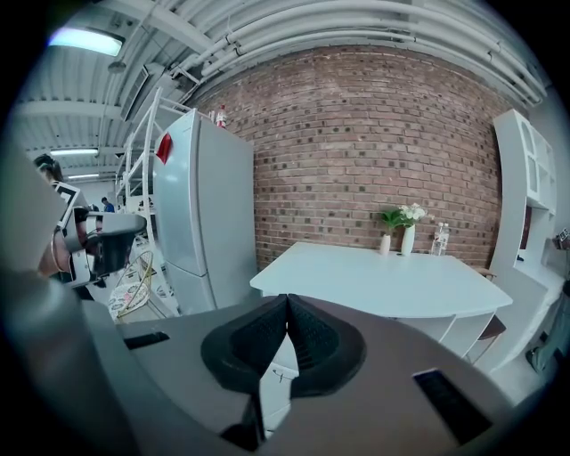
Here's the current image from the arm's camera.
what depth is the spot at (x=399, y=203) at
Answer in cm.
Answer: 71.7 cm
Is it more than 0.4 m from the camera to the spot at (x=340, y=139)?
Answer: yep
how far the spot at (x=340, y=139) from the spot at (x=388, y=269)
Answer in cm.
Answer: 84.7 cm
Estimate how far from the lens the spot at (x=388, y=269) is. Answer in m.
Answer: 0.566 m
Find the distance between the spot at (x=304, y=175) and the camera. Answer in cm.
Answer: 90.9 cm
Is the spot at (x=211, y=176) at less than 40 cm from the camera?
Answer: nope
